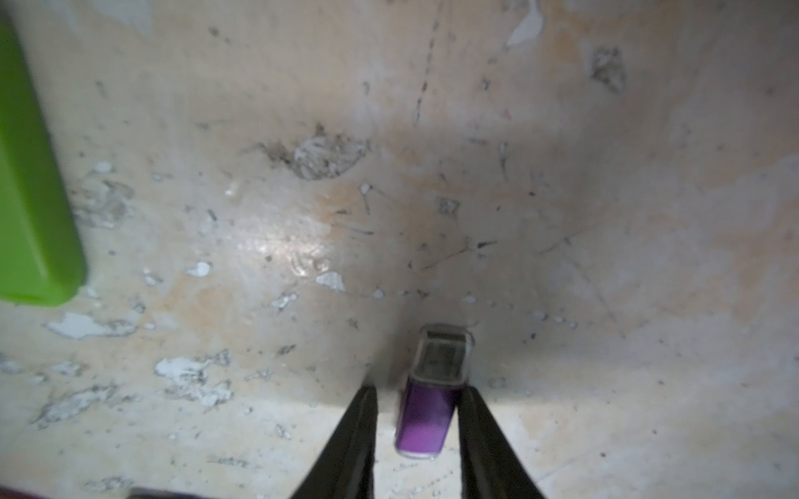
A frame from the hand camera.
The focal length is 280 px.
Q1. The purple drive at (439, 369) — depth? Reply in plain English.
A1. The purple drive sits about 85 mm away.

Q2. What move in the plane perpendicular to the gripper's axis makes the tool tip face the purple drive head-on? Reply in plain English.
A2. Shift it 9 mm right and 18 mm up.

